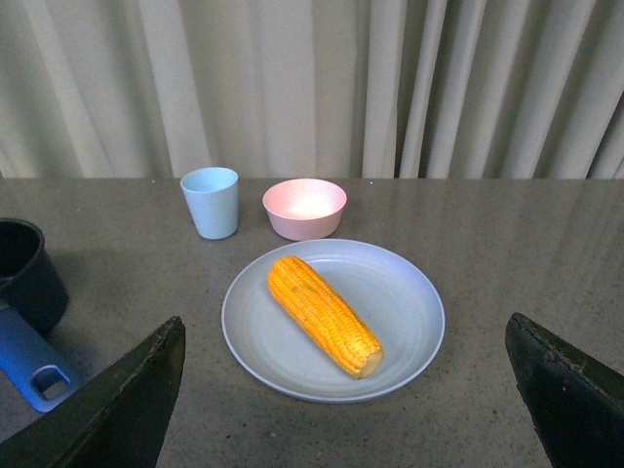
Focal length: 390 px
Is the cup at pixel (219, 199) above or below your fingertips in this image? In the image, the cup at pixel (219, 199) is above the fingertips.
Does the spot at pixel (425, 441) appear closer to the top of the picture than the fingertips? No.
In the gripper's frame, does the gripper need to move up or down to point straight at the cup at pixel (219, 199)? Move the gripper down.
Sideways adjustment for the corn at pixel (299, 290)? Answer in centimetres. Best guess: 2.1 cm left.
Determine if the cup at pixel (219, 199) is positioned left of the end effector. yes
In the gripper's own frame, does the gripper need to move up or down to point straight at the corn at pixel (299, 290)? Move down.
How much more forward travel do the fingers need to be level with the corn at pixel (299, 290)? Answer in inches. Roughly 9.3 in ahead of the tips.
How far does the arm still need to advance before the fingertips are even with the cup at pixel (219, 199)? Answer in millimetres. 388 mm.
